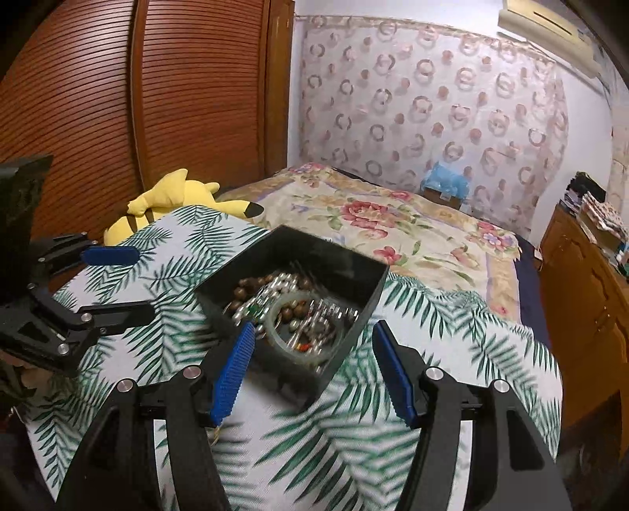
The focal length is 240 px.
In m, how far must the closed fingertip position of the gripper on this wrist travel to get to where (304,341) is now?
0.088

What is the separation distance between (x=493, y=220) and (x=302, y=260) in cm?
193.5

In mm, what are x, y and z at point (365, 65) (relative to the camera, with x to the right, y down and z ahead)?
(418, -1607, 1423)

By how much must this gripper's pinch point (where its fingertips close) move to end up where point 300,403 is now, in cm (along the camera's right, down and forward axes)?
(-1.1, 7.4, 4.3)

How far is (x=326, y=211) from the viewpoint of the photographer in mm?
1046

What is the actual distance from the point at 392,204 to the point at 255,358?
1.122m

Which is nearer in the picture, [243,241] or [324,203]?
[243,241]

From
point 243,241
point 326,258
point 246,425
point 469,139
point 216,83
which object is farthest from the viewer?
point 469,139

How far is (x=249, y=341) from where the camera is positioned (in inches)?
4.32

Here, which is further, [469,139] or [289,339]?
[469,139]

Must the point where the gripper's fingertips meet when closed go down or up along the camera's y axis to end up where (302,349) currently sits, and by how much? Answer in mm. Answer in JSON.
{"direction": "down", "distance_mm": 37}

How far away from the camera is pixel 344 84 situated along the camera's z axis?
1601 millimetres

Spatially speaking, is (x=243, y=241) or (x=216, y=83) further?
(x=216, y=83)

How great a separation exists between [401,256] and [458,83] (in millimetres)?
1549

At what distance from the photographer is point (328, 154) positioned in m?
2.057

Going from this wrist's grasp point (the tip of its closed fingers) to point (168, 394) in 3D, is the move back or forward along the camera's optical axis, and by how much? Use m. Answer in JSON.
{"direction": "back", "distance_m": 0.070}

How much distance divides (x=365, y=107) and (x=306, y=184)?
1.068 m

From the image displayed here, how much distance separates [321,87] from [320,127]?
38.6 cm

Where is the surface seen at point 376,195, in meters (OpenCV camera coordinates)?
(0.334, -0.373, 1.223)

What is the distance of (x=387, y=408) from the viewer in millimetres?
167

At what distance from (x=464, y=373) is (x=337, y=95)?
2157mm

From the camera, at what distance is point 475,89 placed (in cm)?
110.6

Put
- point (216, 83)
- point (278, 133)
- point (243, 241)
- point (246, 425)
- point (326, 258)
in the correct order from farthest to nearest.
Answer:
point (278, 133) → point (216, 83) → point (243, 241) → point (326, 258) → point (246, 425)

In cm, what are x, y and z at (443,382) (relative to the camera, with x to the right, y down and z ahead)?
(4.4, 4.0, 6.7)

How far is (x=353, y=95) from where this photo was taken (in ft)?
5.345

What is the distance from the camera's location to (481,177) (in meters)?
1.444

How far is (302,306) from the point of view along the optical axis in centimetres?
23.3
